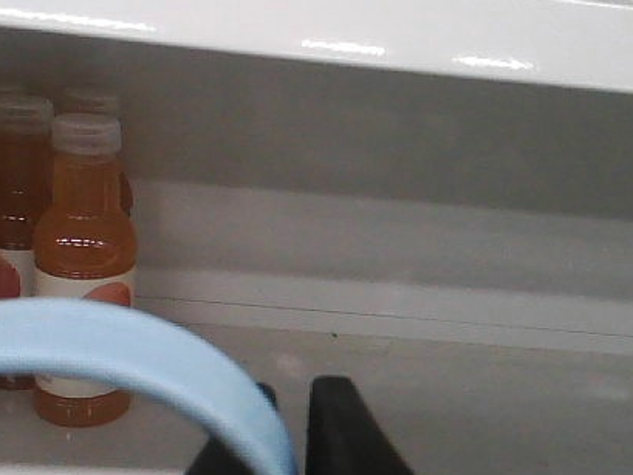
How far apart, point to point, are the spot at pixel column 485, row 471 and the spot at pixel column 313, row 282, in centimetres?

21.8 cm

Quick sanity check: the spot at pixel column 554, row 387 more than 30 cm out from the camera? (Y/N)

Y

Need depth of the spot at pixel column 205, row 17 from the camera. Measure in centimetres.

22.9 cm

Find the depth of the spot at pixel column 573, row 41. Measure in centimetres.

24.7 cm

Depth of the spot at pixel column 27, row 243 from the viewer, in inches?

19.1 in

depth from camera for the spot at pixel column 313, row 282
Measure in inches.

26.0 in

